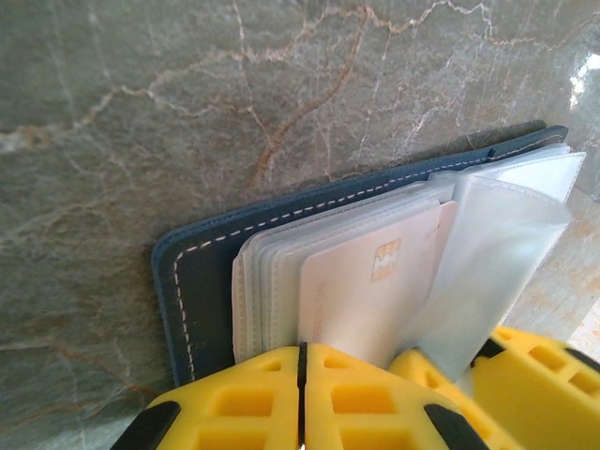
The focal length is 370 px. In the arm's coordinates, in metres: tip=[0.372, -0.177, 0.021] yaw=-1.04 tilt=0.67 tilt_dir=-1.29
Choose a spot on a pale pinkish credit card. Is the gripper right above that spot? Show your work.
Pale pinkish credit card: pixel (375, 281)
Spot straight below the gripper: (277, 337)
Error right in the picture ≈ 0.023 m
Error up in the picture ≈ 0.015 m
Picture right, in the arm's axes = (cos(yaw), sin(yaw)) = (cos(-1.04), sin(-1.04)) = (0.506, -0.862)
Picture up, in the arm's axes = (-sin(yaw), cos(yaw)) = (0.862, 0.506)
Move = error right · picture right + error up · picture up = 0.023 · (0.506, -0.862) + 0.015 · (0.862, 0.506) = (0.025, -0.012) m
Target = tip + move = (0.372, -0.177) + (0.025, -0.012) = (0.397, -0.189) m
Distance to move = √(0.025² + (-0.012)²) = 0.028 m
Lined up (within 0.02 m)? 0.028 ≥ 0.02, so no
